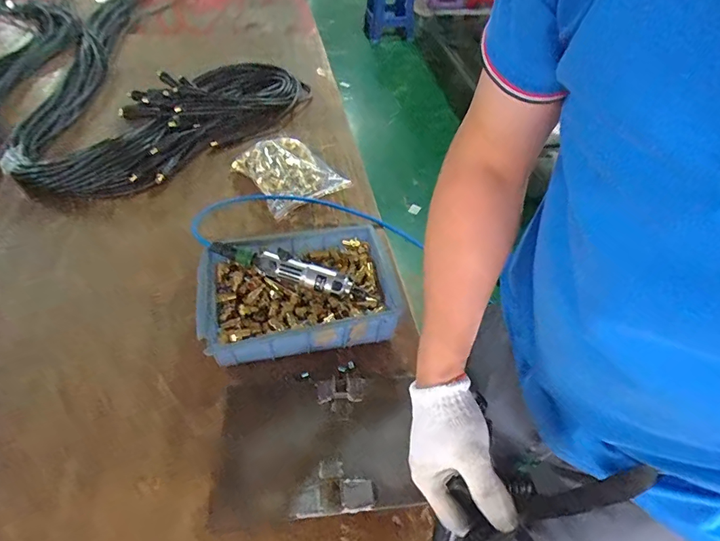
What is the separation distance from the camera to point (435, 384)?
40.8cm

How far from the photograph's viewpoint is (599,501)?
0.45m

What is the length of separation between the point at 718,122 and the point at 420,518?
0.50 metres

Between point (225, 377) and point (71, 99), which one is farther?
point (71, 99)

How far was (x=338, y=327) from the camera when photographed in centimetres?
63.1

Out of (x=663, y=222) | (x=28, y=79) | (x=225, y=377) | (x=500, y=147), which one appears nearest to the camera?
(x=663, y=222)

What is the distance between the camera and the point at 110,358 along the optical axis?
2.246 ft

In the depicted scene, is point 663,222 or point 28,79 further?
point 28,79

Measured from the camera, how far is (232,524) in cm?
49.8

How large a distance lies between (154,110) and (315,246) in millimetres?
648

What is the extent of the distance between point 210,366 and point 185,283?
0.650 ft

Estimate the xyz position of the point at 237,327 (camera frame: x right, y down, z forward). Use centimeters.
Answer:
(-19.0, 8.8, 66.1)

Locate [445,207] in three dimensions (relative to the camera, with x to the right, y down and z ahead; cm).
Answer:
(8.6, -6.3, 42.8)

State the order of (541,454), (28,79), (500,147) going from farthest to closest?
(28,79) → (541,454) → (500,147)

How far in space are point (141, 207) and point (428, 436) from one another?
0.76 meters

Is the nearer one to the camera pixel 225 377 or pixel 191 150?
pixel 225 377

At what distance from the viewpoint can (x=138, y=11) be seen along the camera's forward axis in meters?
1.62

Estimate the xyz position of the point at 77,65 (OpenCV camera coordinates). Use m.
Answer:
(-0.724, -0.524, 1.089)

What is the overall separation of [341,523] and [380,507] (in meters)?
0.05

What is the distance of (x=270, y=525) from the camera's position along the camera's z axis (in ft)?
1.66

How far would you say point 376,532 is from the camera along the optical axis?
0.51 m

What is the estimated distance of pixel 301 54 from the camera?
58.24 inches

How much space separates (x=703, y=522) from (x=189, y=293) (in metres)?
0.75
